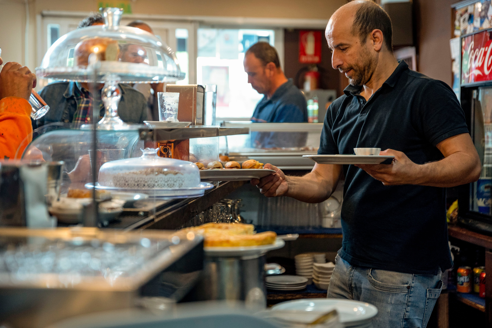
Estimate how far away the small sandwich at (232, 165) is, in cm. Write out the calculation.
Edges: (224, 165), (240, 165)
Actual size ≈ 6.8 cm
Size in the image = 240 − 224 = 16 px
Focal length ≈ 460 px
Distance from the camera = focal length × actual size ÷ size in the image = 460 × 6.8 ÷ 16 = 195.5 cm
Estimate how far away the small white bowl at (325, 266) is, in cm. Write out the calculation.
Edges: (313, 266), (335, 266)
Actual size ≈ 14.4 cm
Size in the image = 335 − 313 = 22 px
Distance from the camera = focal length × actual size ÷ size in the image = 460 × 14.4 ÷ 22 = 301.1 cm
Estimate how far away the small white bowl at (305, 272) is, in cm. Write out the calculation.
Edges: (295, 272), (312, 272)
Actual size ≈ 11.8 cm
Size in the image = 312 − 295 = 17 px
Distance from the camera = focal length × actual size ÷ size in the image = 460 × 11.8 ÷ 17 = 319.3 cm
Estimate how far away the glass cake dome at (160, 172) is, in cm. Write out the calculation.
Edges: (99, 168), (212, 185)
Actual size ≈ 33.6 cm
Size in the image = √((212 − 99)² + (185 − 168)²) = 114 px
Distance from the camera = focal length × actual size ÷ size in the image = 460 × 33.6 ÷ 114 = 135.6 cm
